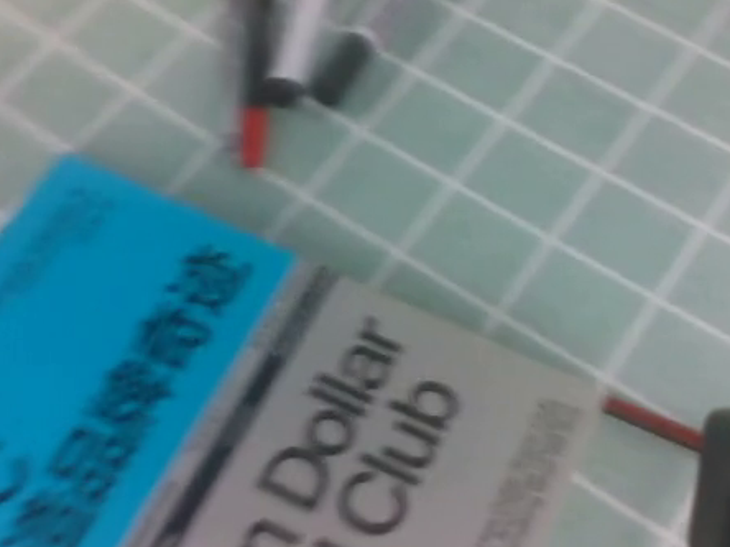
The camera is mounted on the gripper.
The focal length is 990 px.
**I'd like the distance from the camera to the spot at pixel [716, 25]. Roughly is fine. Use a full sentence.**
Seen from the camera, the spot at pixel [716, 25] lies at a depth of 18 in.

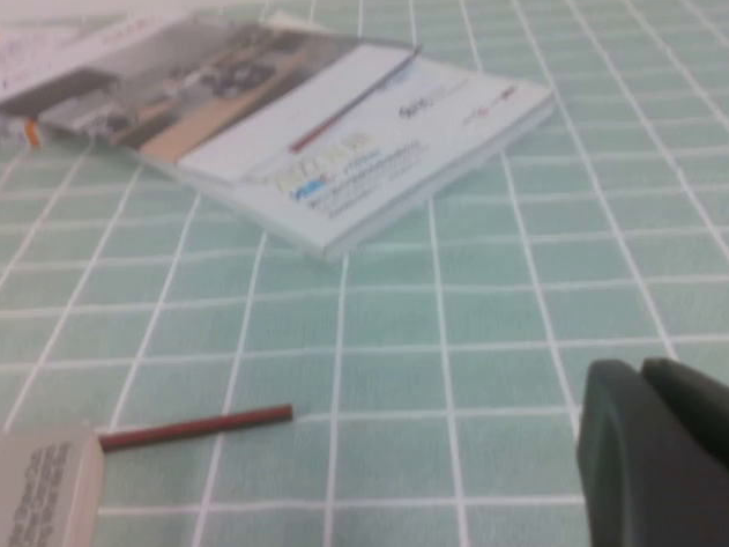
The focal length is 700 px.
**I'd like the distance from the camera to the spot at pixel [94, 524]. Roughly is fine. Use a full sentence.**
Seen from the camera, the spot at pixel [94, 524] lies at a depth of 10 in.

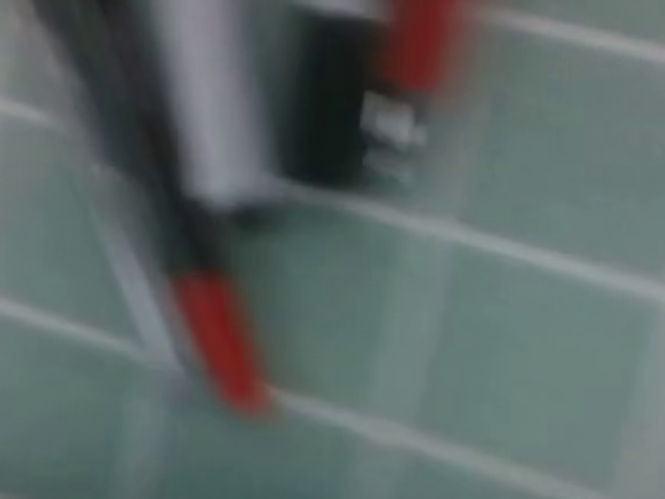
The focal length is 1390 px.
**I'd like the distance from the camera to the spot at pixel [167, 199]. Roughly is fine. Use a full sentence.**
Seen from the camera, the spot at pixel [167, 199] lies at a depth of 11 in.

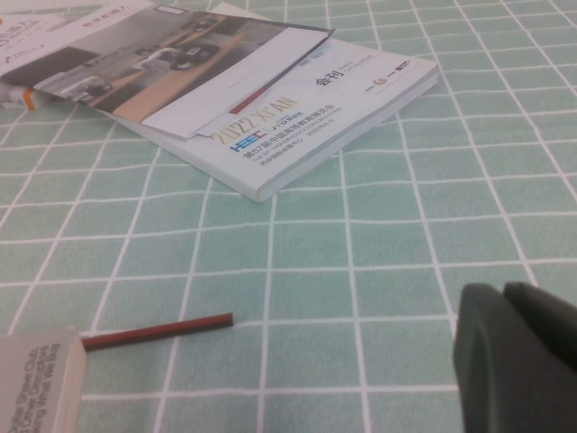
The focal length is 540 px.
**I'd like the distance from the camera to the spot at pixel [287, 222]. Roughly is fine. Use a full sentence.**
Seen from the camera, the spot at pixel [287, 222] lies at a depth of 14 in.

